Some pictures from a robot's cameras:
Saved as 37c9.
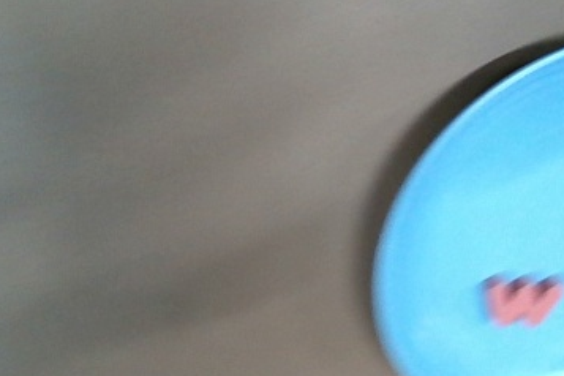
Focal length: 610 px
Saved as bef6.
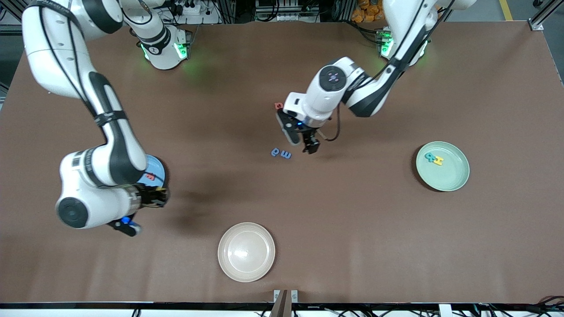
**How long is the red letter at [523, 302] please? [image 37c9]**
around 3.5cm

